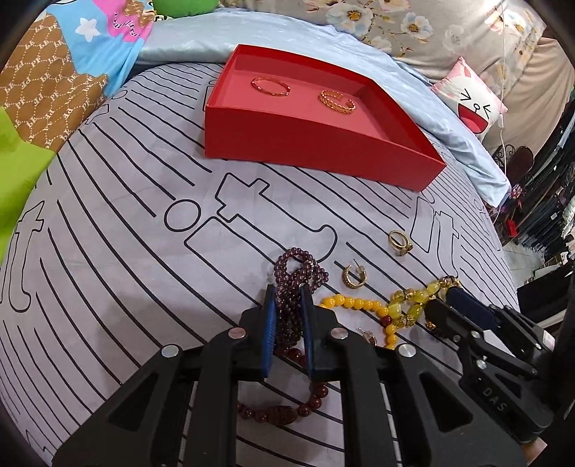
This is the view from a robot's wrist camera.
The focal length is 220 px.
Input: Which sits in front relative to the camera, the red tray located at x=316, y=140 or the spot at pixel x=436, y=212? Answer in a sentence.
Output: Between the red tray located at x=316, y=140 and the spot at pixel x=436, y=212, the one more in the foreground is the red tray located at x=316, y=140.
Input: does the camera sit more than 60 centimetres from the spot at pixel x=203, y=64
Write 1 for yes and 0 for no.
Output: 0
